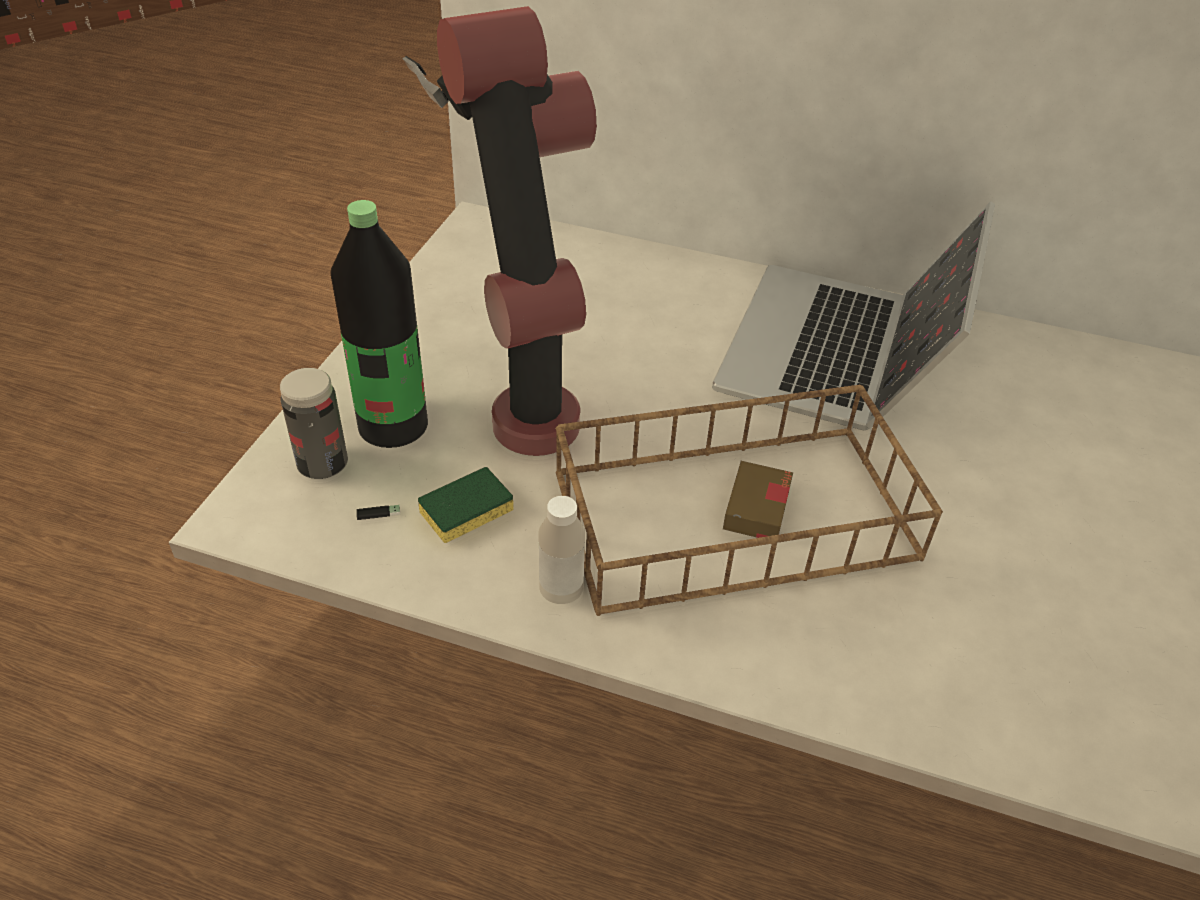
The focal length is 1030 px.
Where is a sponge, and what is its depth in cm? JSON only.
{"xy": [465, 504], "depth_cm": 117.4}
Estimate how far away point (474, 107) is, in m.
1.077
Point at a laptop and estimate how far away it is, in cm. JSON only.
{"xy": [853, 333], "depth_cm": 145.2}
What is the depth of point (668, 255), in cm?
160.4
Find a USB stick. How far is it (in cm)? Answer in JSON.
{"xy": [377, 512], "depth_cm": 118.5}
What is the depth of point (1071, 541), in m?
1.197
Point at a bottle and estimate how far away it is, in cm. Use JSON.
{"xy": [379, 332], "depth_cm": 115.1}
